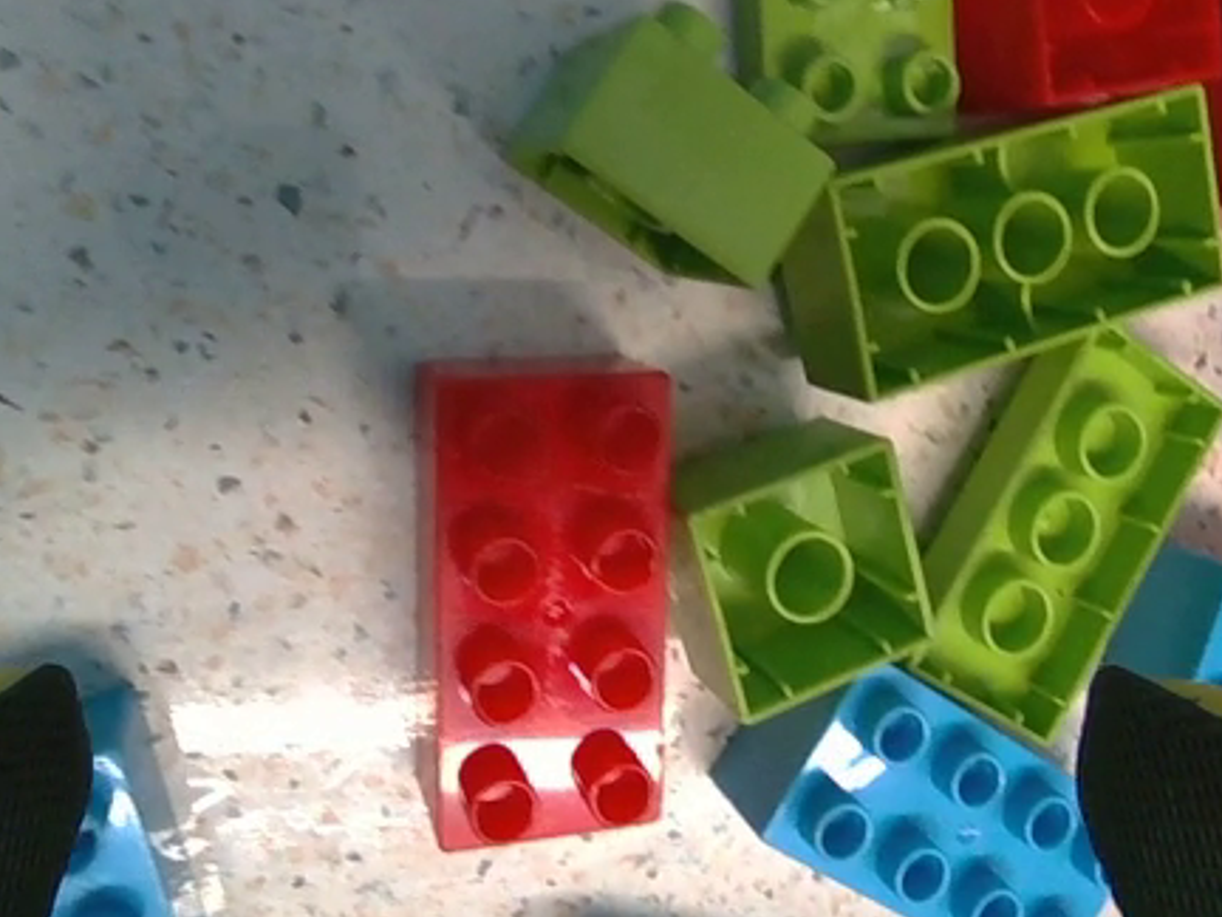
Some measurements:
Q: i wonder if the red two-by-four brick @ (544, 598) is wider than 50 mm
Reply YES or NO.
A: NO.
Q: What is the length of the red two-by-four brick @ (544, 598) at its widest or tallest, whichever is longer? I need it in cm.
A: It's 6.4 cm long.
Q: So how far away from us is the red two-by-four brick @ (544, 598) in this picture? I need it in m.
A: The depth is 0.146 m.
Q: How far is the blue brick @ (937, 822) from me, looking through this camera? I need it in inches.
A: Maybe 6.6 in.
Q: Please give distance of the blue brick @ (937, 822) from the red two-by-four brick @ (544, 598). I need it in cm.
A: My estimate is 7.5 cm.
